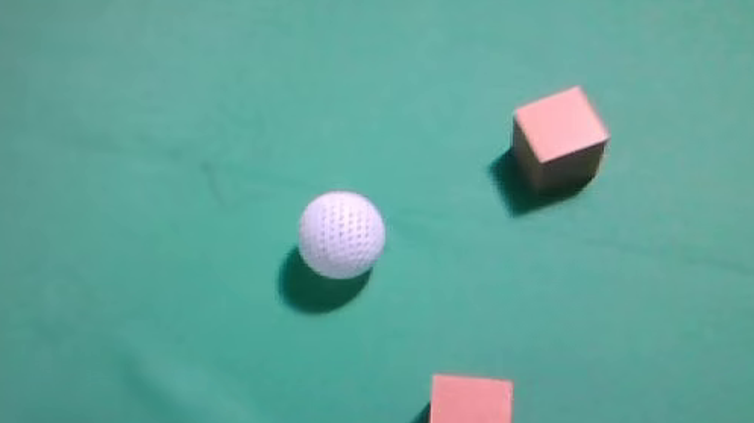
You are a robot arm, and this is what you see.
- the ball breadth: 1.6 inches.
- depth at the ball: 13.0 inches.
